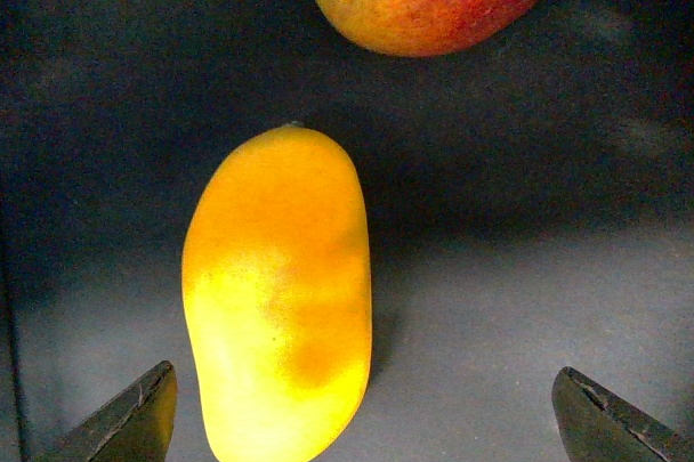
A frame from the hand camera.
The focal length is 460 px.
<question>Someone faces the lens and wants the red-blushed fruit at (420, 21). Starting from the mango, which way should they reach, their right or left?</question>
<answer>left</answer>
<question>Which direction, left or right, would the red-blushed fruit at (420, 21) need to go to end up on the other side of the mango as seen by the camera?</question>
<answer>left</answer>
